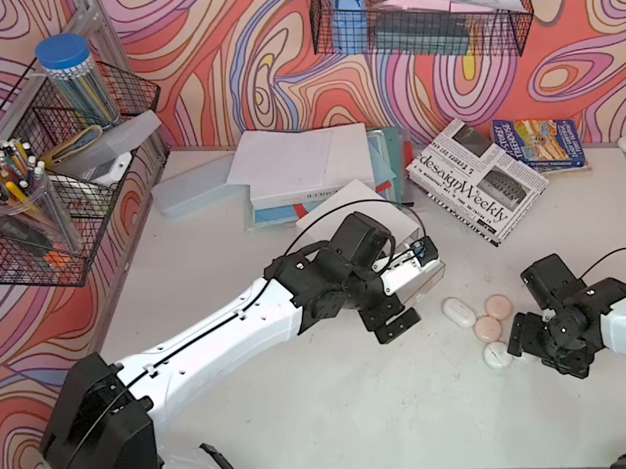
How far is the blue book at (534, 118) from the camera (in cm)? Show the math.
Edge pixels: (494, 119), (573, 118)
True size ≈ 18.9 cm
Size in the image = √((573 - 494)² + (119 - 118)²) = 79 px
Focal length ≈ 510 px
Depth = focal length · true size / size in the image = 510 · 18.9 / 79 = 122.0 cm
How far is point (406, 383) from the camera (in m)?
0.874
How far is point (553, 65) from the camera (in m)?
1.110
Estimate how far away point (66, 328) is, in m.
0.909
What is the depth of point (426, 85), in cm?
113.9
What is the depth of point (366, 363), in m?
0.905
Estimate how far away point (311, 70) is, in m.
1.113
